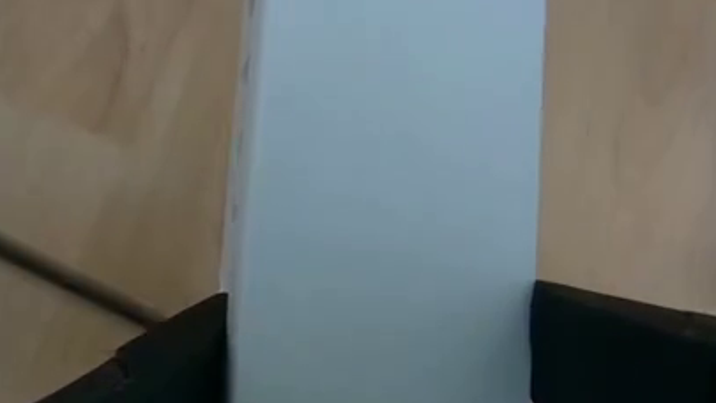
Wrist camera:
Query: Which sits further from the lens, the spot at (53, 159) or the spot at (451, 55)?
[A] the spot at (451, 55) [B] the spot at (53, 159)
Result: [B]
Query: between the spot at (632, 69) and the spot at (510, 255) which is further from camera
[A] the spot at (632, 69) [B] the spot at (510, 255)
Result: [A]
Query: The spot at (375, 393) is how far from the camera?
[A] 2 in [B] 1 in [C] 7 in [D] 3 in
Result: [D]
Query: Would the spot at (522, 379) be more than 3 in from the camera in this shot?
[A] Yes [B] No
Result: [A]
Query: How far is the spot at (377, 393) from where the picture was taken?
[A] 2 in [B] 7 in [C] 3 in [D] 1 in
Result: [C]
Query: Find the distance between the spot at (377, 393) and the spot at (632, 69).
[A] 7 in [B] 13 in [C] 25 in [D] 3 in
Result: [A]
